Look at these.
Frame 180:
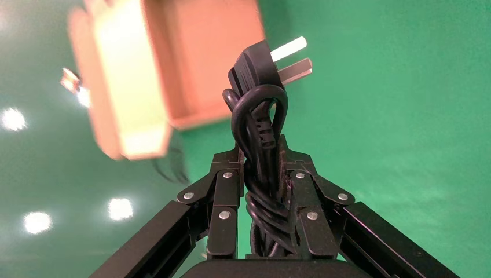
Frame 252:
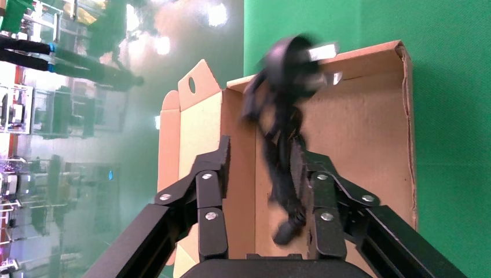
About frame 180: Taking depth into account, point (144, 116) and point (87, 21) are two hundred eighteen millimetres apart.
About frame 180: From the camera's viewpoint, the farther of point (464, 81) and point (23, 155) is point (23, 155).
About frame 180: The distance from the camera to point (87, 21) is four hundred eighty-three millimetres.
